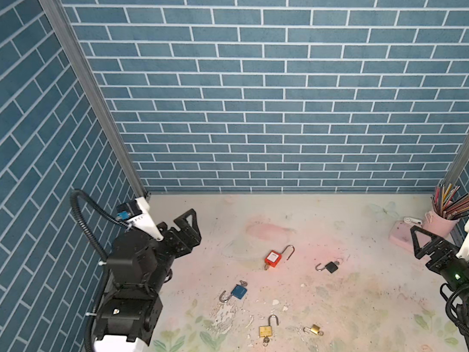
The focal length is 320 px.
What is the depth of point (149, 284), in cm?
53.8
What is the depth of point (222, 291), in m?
0.967
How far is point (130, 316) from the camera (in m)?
0.487
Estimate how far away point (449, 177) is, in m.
1.200
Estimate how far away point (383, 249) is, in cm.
107.7
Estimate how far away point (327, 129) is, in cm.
105.6
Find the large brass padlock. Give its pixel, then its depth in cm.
(264, 331), 88.6 cm
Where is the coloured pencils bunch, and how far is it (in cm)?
(447, 200), 106.0 cm
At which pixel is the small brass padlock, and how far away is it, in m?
(315, 329), 0.891 m
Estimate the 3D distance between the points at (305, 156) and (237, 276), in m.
0.486
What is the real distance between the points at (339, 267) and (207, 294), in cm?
42.3
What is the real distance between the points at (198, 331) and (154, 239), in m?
0.390
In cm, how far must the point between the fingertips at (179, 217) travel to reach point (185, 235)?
9.2
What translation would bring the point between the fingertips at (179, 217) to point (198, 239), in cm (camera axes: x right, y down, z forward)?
6.1, 4.6, -6.9
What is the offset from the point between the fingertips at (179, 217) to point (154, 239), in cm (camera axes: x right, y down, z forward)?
-1.9, 4.4, -9.2
